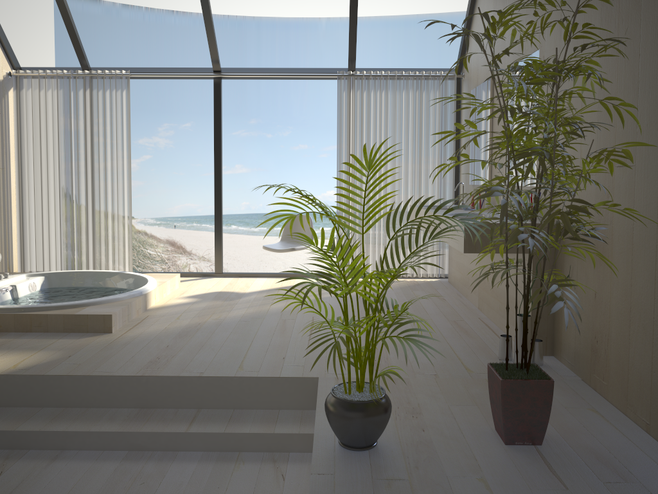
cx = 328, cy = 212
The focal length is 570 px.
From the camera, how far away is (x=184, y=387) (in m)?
2.94

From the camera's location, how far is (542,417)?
2.17 meters

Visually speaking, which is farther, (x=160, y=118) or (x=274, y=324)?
(x=160, y=118)

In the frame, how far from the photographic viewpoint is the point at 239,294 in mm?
5024

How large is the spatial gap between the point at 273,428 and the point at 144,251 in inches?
529

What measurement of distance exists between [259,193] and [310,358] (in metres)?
13.1

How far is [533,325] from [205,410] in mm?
1896

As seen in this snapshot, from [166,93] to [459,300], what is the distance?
1247cm

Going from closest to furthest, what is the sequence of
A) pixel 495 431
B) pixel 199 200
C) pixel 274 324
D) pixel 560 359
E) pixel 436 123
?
pixel 495 431 → pixel 560 359 → pixel 274 324 → pixel 436 123 → pixel 199 200

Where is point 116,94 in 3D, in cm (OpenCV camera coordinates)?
(-213, -119, 571)

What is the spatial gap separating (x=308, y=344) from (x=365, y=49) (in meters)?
13.5

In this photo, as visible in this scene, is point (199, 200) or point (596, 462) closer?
point (596, 462)

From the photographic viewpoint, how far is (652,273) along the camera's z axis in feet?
7.49

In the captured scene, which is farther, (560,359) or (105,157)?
(105,157)

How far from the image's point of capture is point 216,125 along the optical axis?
5848 millimetres

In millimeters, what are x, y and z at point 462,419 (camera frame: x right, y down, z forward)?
(573, 881, 2433)

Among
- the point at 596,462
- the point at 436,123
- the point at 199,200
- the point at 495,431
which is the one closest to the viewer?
the point at 596,462

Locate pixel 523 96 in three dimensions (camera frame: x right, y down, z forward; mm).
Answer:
(726, -433, 2123)

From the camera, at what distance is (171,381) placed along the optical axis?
294 centimetres

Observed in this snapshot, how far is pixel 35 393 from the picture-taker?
2.95 m

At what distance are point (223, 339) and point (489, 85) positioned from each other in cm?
287

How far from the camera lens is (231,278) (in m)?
5.83

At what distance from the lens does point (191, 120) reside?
15601mm
